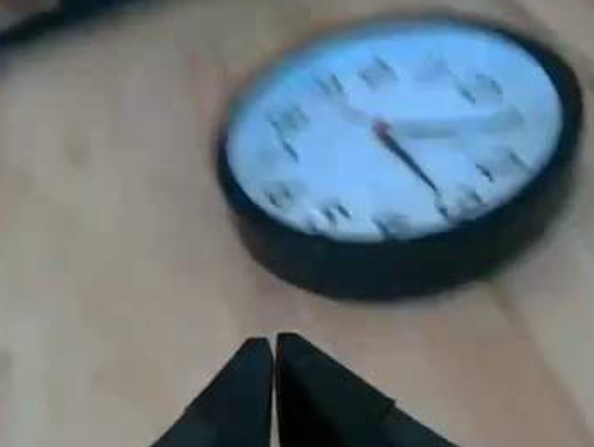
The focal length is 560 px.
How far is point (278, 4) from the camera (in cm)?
51.8
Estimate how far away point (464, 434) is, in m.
0.235
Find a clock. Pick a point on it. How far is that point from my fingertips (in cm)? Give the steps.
Where the fingertips would meet: at (279, 363), depth ≈ 10.9 cm
Clock: at (397, 140), depth ≈ 33.5 cm
Forward = object depth - fingertip depth = 33.5 - 10.9 = 22.6 cm
Right of the fingertips ≈ 9.3 cm
Down from the fingertips ≈ -9.6 cm
Straight-line distance = √(forward² + right² + down²) = √(22.6² + 9.3² + (-9.6)²) = 26.3 cm
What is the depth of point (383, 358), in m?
0.268
